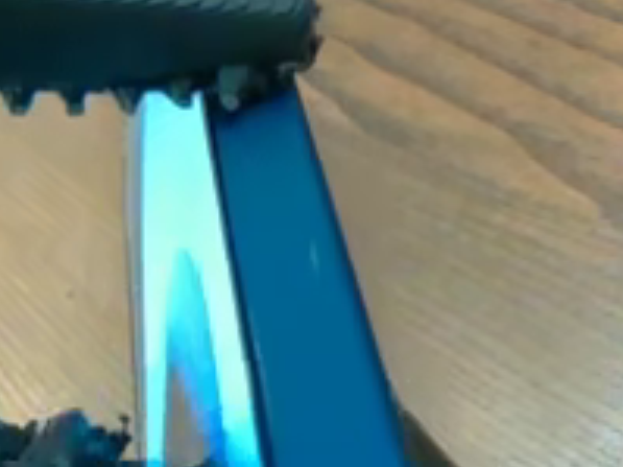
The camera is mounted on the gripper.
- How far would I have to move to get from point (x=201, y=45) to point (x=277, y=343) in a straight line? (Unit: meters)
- 0.021 meters
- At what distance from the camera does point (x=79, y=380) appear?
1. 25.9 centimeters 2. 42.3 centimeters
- 2.
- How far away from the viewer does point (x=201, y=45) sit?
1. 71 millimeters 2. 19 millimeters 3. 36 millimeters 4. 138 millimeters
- 1.
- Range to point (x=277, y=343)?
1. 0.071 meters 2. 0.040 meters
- 1.
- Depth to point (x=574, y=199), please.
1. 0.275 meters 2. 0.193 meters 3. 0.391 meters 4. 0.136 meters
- 1.
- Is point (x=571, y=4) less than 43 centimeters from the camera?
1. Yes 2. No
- 1.
